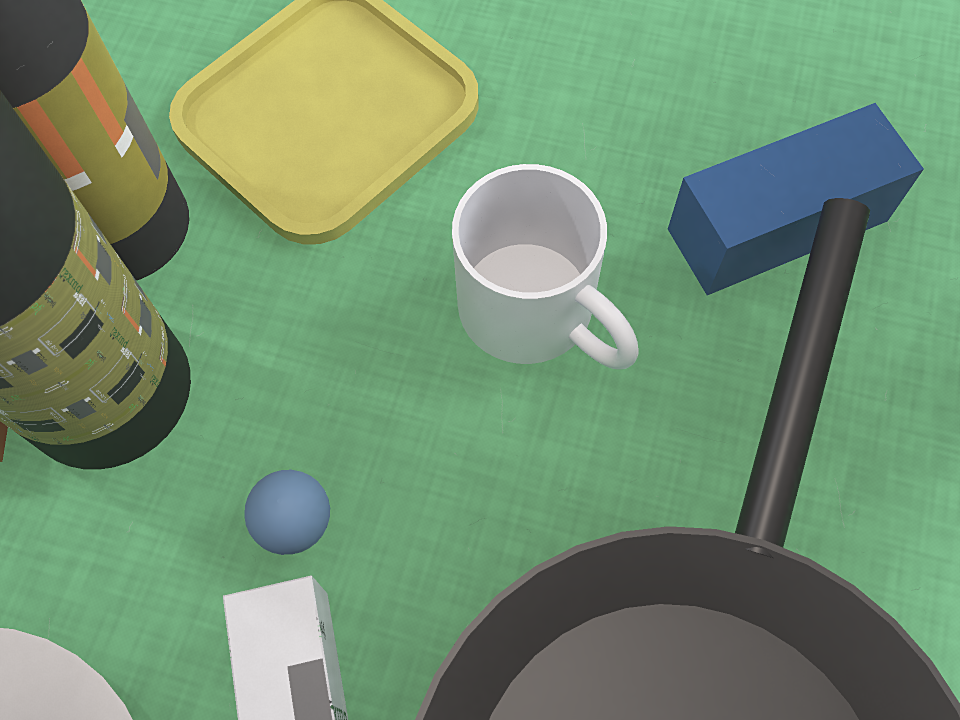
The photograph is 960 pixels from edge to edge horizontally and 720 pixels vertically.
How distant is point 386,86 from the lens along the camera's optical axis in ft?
1.926

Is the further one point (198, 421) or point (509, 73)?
point (509, 73)

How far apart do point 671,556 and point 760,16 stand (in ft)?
1.150

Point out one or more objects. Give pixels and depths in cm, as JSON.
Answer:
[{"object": "ball", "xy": [287, 512], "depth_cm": 44.9}, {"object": "tray", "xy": [324, 114], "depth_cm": 58.0}]

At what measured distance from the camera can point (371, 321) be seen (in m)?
0.530

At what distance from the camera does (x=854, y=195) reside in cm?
49.7

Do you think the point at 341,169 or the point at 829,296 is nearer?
the point at 829,296

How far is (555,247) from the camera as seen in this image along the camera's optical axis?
536 mm

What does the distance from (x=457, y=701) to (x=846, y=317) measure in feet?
0.931

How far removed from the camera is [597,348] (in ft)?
1.623

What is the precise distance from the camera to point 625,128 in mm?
577

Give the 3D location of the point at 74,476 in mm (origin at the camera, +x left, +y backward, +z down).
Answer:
(204, -498, 58)

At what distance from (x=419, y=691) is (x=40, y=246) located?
25.3 cm

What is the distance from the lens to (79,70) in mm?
415

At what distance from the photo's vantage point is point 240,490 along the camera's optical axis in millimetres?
494

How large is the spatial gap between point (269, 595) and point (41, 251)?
0.563 ft

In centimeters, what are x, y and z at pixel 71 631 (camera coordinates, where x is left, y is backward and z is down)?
(19.3, -46.8, 12.8)

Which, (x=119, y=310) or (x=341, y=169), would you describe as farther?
(x=341, y=169)
